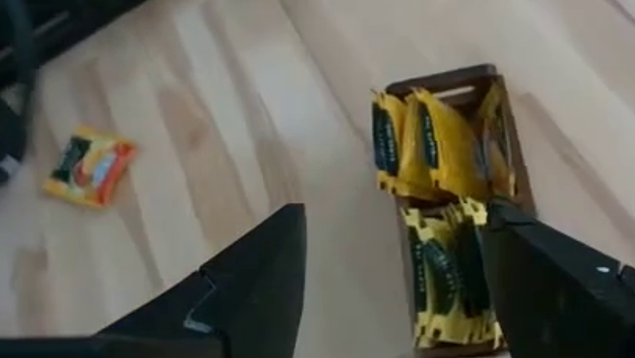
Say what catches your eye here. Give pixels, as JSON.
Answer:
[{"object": "box", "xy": [434, 357]}]

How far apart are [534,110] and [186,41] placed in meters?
0.316

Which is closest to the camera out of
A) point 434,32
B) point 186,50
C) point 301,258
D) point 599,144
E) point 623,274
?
point 623,274

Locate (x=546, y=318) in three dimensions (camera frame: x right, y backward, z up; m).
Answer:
(0.036, -0.078, -0.022)

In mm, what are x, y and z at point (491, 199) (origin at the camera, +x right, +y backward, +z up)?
(104, -296, -12)

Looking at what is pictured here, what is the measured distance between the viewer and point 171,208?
16.57 inches

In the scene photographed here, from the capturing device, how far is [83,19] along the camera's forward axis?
0.515 meters

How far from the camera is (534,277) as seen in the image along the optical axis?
0.082 m

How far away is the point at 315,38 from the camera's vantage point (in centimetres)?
43.0

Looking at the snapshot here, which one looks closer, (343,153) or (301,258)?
(301,258)

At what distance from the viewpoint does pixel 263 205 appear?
0.393 meters

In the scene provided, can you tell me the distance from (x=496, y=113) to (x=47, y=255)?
14.90 inches

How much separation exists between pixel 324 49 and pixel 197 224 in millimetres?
175

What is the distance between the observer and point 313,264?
14.35 inches

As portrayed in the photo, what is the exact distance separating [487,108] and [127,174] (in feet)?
0.997

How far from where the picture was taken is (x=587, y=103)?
334 mm

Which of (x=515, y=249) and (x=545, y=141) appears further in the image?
(x=545, y=141)

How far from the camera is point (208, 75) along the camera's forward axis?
455 millimetres
